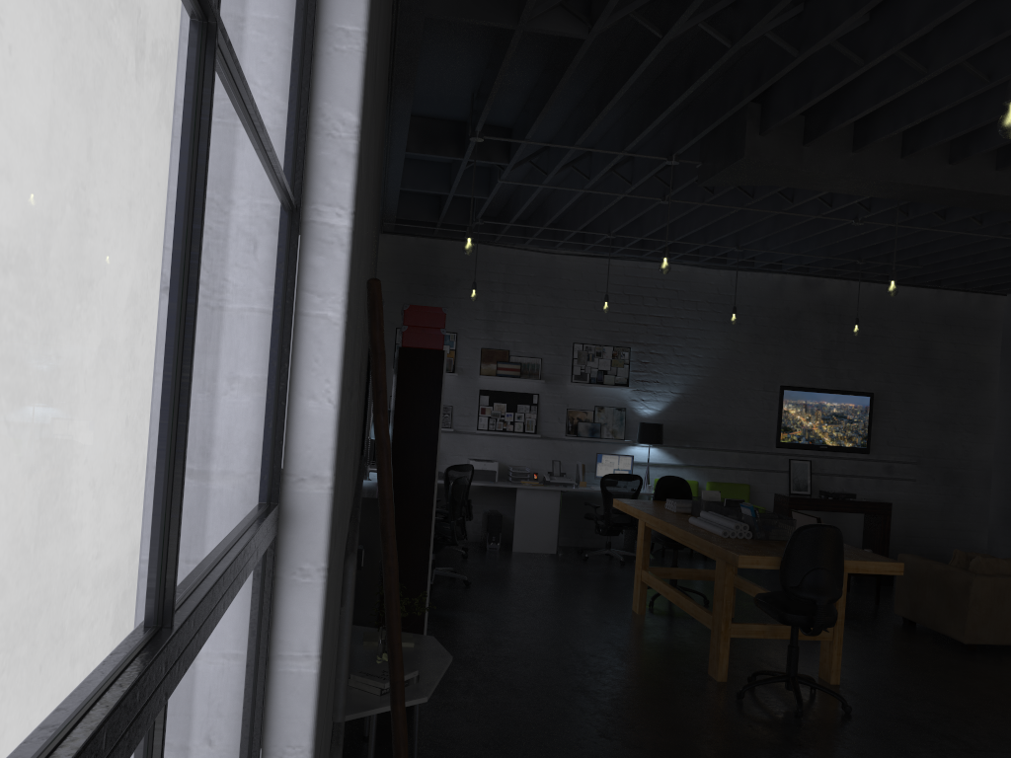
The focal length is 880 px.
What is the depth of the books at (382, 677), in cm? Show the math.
Edges: (348, 679), (418, 678)
Physical size ≈ 29.5 cm
Size in the image = √((418 - 348)² + (679 - 678)²) = 70 px
Distance from the camera = focal length × physical size / size in the image = 880 × 29.5 / 70 = 370.9 cm
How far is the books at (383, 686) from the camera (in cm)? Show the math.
Edges: (348, 682), (417, 682)
Physical size ≈ 29.3 cm
Size in the image = 417 - 348 = 69 px
Distance from the camera = focal length × physical size / size in the image = 880 × 29.3 / 69 = 373.7 cm
